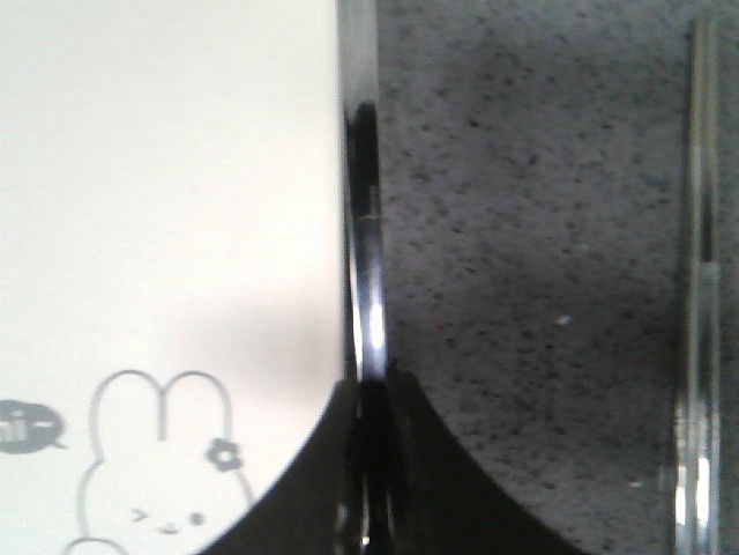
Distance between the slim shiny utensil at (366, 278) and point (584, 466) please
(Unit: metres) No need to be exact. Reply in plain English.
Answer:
Measured point to point, the slim shiny utensil at (366, 278) and point (584, 466) are 0.10 m apart.
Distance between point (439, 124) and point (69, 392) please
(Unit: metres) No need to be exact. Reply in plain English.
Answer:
Measured point to point, point (439, 124) and point (69, 392) are 0.15 m apart.
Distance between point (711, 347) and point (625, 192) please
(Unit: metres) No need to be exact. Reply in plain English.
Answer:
Measured point to point, point (711, 347) and point (625, 192) are 0.05 m apart.
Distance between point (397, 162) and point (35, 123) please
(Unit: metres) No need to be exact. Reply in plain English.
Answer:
Measured point to point, point (397, 162) and point (35, 123) are 0.12 m apart.
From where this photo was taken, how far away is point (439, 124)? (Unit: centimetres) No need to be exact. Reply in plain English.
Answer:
The distance from the camera to point (439, 124) is 19 cm.
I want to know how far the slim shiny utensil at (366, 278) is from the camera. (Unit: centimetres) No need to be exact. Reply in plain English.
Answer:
The estimated depth of the slim shiny utensil at (366, 278) from the camera is 14 cm.
